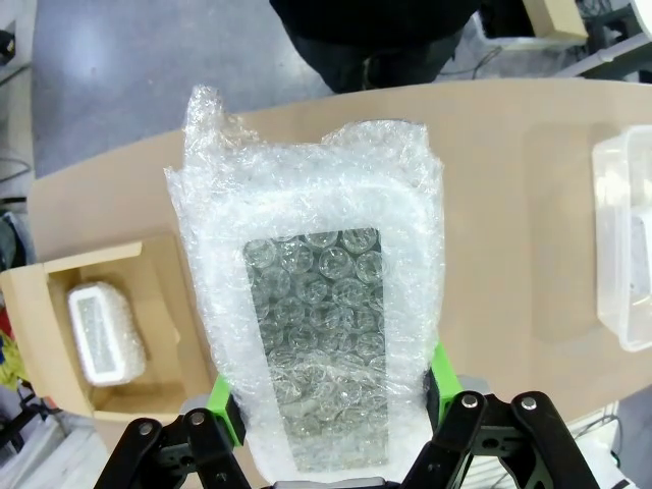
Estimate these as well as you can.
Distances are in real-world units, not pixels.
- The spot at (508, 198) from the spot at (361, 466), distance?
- 0.438 m
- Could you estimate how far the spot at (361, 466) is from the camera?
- 0.141 m
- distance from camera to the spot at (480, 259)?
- 0.485 m
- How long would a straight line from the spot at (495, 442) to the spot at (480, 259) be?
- 0.421 m
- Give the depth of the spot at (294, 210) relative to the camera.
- 0.103 m
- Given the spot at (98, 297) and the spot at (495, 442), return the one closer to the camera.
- the spot at (495, 442)
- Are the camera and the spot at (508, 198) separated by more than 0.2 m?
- yes
